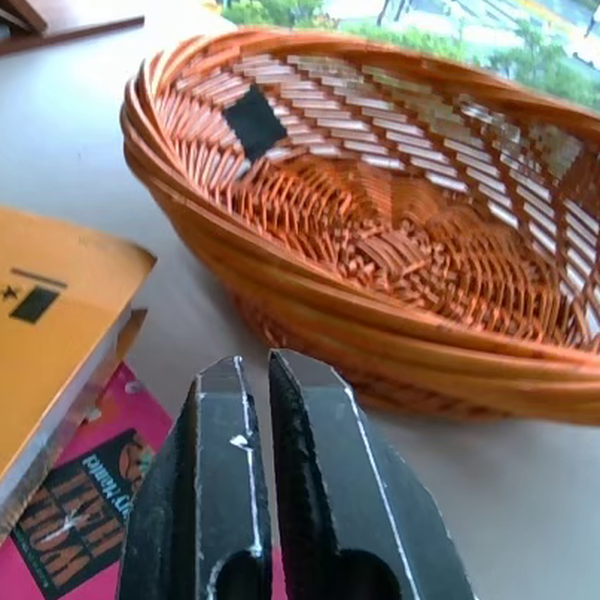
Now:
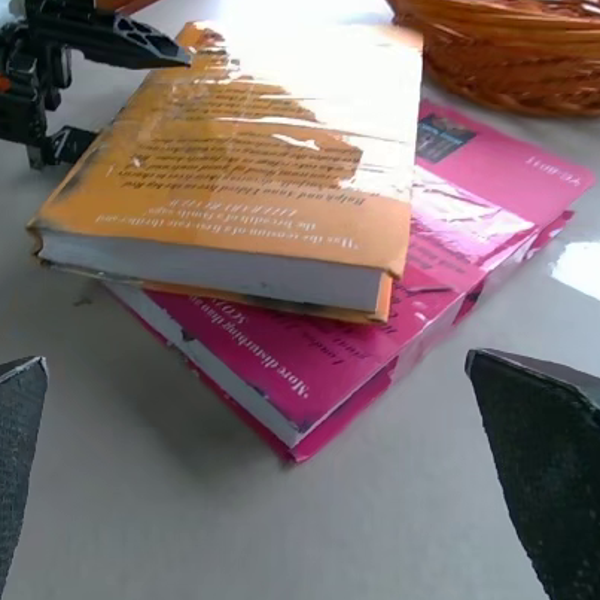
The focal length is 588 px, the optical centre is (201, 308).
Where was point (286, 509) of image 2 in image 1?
out of view
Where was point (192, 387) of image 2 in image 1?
out of view
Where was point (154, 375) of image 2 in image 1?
out of view
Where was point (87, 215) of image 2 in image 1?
out of view
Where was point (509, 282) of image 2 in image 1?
out of view
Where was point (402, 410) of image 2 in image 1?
out of view
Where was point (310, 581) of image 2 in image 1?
out of view
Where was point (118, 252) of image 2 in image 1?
out of view
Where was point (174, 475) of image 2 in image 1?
out of view
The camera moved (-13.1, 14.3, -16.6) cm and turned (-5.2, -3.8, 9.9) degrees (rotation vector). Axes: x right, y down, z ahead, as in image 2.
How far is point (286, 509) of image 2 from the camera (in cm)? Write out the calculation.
Match in image 1: out of view, so can't triangulate
Estimated depth: about 19.5 cm
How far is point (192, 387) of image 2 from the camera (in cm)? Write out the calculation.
Match in image 1: out of view, so can't triangulate
Estimated depth: about 22.6 cm
